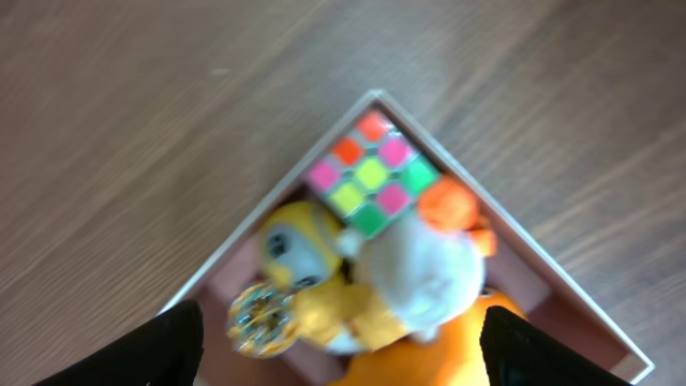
Q: what depth is the spot at (622, 252) at
Write numbers in words.
A: twenty-five centimetres
Q: Is the spot at (538, 212) more remote from the camera than the spot at (368, 286)?
A: yes
Q: Given 67 centimetres, is the spot at (123, 67) nearer the camera than that?
A: yes
Q: Compare the depth of the spot at (130, 338) and the spot at (310, 208); which is closer to the camera?
A: the spot at (130, 338)
Q: From the camera, how far is the spot at (336, 156)? Write numbers in words.
A: twenty centimetres
Q: distance from the spot at (538, 212) to the spot at (336, 156)? Write numbers in words.
A: sixteen centimetres
